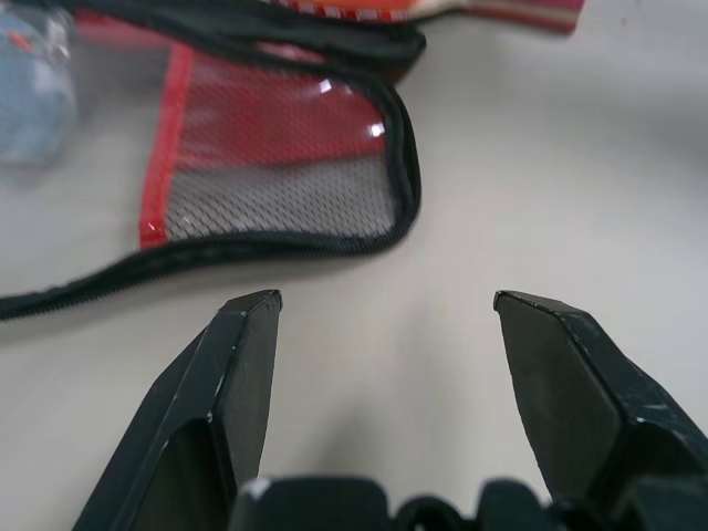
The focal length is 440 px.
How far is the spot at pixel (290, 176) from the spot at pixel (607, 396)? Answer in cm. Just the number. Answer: 13.2
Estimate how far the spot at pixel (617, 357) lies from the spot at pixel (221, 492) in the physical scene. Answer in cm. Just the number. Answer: 6.5
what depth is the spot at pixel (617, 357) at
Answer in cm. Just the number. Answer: 6.8
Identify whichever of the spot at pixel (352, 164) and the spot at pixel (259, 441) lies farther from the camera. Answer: spot at pixel (352, 164)
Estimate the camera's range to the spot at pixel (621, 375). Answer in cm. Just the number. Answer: 6.5
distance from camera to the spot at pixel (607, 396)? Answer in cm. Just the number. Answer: 6.3
